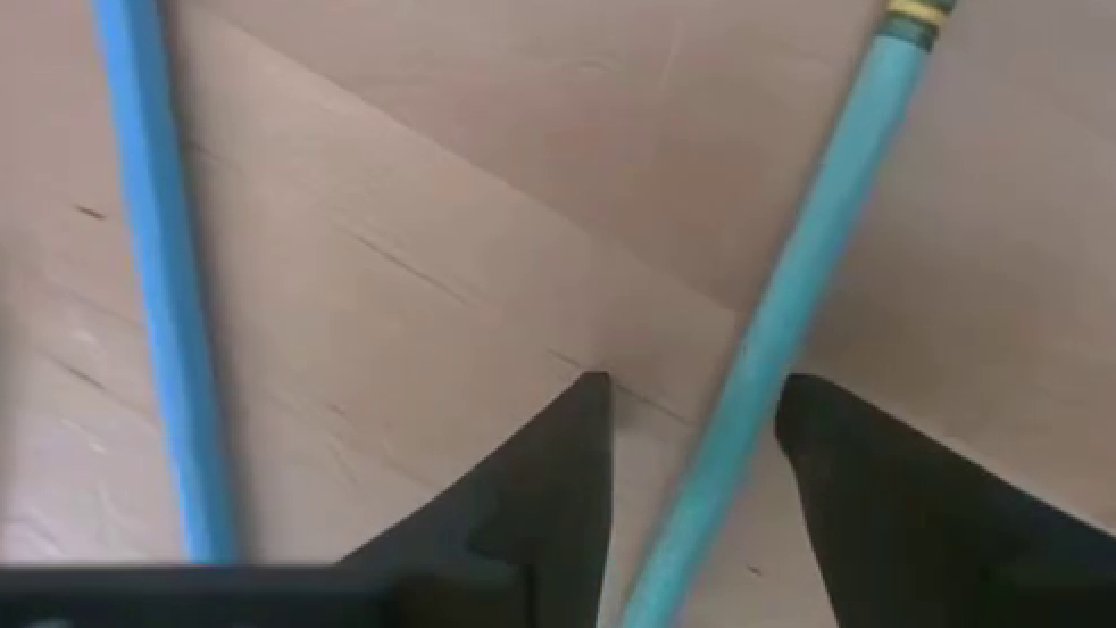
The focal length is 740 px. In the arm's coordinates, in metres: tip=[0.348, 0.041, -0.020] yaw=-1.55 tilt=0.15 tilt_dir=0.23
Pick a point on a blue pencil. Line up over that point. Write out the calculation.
Blue pencil: pixel (176, 342)
Going straight down, the gripper lands at: (724, 404)
Gap right in the picture ≈ -0.071 m
Gap up in the picture ≈ 0.013 m
Picture right, in the arm's axes = (cos(yaw), sin(yaw)) = (cos(-1.55), sin(-1.55)) = (0.021, -1.000)
Picture up, in the arm's axes = (-sin(yaw), cos(yaw)) = (1.000, 0.021)
Move = gap right × picture right + gap up × picture up = -0.071 × (0.021, -1.000) + 0.013 × (1.000, 0.021) = (0.012, 0.071) m
Target = tip + move = (0.348, 0.041) + (0.012, 0.071) = (0.360, 0.112) m
Distance to move = √(0.012² + 0.071²) = 0.072 m
Already lined up (within 0.02 m)? 0.072 ≥ 0.02, so no
